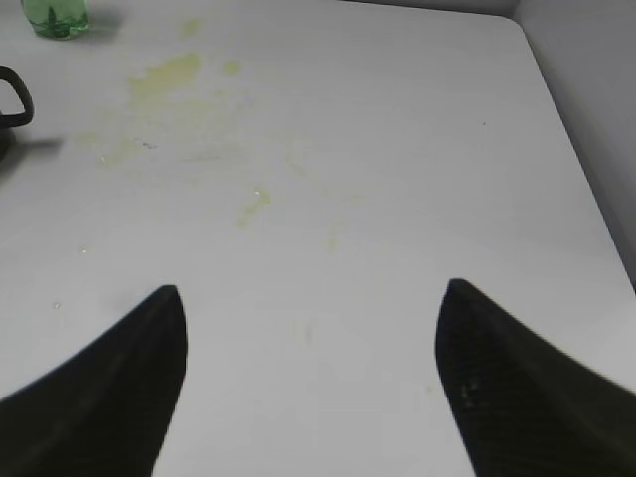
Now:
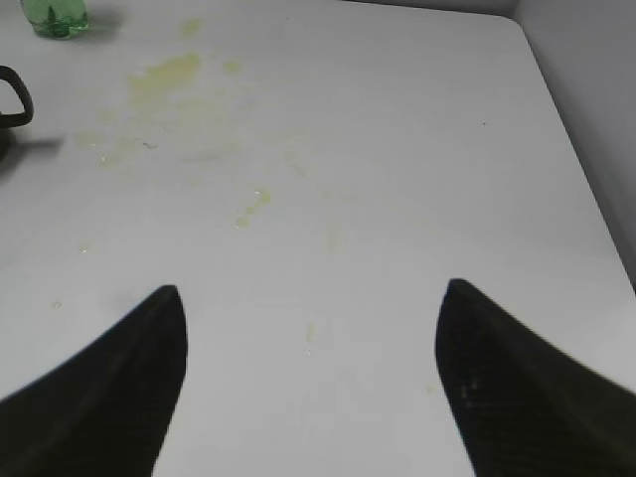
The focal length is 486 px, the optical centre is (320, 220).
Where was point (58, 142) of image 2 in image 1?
[58, 142]
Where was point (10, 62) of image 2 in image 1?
[10, 62]
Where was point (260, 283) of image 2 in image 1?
[260, 283]
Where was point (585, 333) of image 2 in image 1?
[584, 333]
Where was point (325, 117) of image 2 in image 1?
[325, 117]
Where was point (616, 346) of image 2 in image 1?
[615, 346]
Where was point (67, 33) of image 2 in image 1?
[67, 33]
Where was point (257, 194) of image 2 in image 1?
[257, 194]
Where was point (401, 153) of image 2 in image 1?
[401, 153]
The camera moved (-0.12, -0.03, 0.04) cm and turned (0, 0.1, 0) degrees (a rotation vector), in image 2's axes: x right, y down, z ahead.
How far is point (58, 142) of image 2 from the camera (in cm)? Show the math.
Same point in image 1: (58, 142)
Lens distortion: small
Corrected for the turn = (58, 142) rotated by (0, -0.1, 0) degrees = (57, 142)
Disparity in x = 57 − 58 = -1 px, too small to triangulate
Depth ≈ 42.5 cm
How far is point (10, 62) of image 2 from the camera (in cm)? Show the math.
Same point in image 1: (10, 62)
Lens distortion: small
Corrected for the turn = (10, 62) rotated by (0, -0.1, 0) degrees = (9, 62)
Disparity in x = 9 − 10 = -1 px, too small to triangulate
Depth ≈ 48.9 cm
